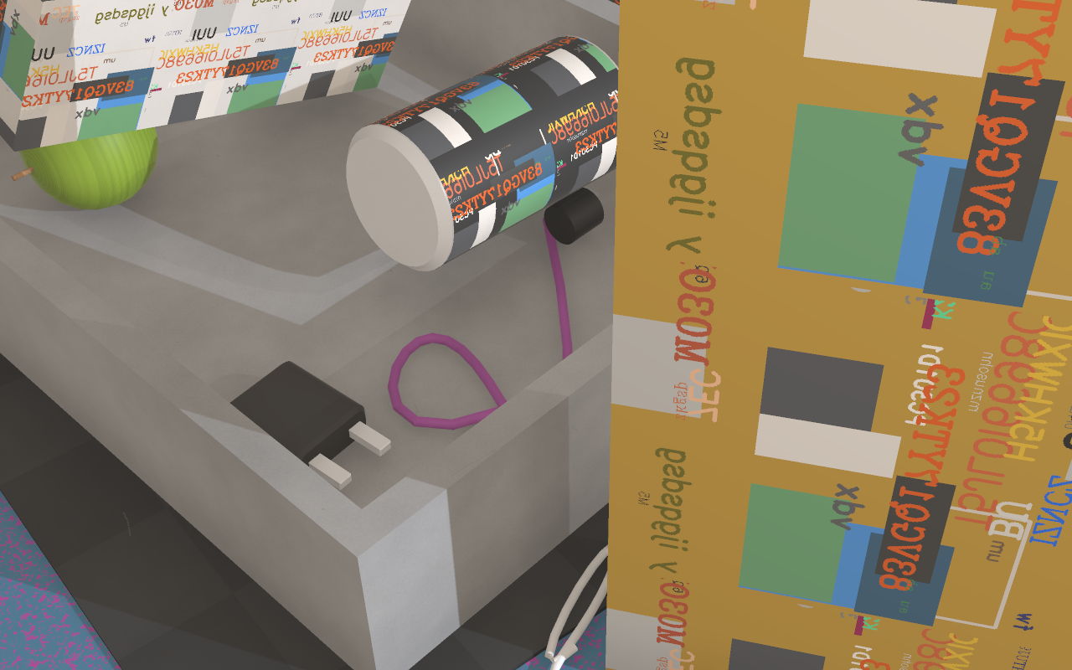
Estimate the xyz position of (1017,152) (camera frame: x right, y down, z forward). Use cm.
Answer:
(10.7, -4.1, 32.3)

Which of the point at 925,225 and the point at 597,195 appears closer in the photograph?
the point at 925,225

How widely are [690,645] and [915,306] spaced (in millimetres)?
167

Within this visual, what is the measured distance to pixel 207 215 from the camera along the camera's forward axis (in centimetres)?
69.0

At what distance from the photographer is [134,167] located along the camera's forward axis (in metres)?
0.667

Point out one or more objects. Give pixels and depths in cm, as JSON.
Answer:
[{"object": "can", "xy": [486, 152], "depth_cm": 59.4}]

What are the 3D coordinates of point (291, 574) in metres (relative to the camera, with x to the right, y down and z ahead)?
(-0.085, 0.083, 0.502)

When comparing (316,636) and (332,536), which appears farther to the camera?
(316,636)

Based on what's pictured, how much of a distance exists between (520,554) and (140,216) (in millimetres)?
281

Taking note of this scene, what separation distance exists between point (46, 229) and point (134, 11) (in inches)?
5.46

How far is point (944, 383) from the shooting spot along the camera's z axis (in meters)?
0.374

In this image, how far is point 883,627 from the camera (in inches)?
17.60

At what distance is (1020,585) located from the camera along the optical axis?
41.9cm

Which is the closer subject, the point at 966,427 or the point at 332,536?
the point at 966,427

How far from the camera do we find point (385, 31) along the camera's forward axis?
72.4 cm

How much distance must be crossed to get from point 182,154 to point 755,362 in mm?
426

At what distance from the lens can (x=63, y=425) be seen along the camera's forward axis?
1.954 ft

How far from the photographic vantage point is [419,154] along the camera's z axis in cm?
57.9
